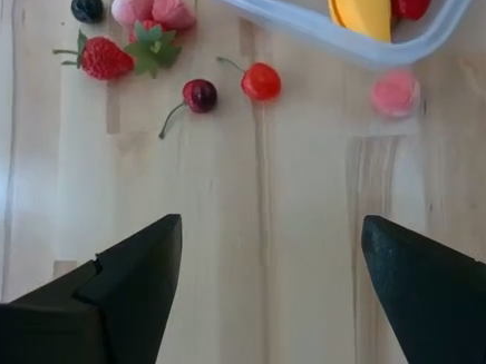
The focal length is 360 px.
how far should the hand go to the side and up or down to be in front of the small red strawberry
(in inches) Return JSON. Positive means right and up. Answer: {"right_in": -4.3, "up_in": 1.6}
How far is the small red strawberry in front of your fingers, counting only the direction they point? (in inches) Return JSON. Answer: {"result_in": 6.8}
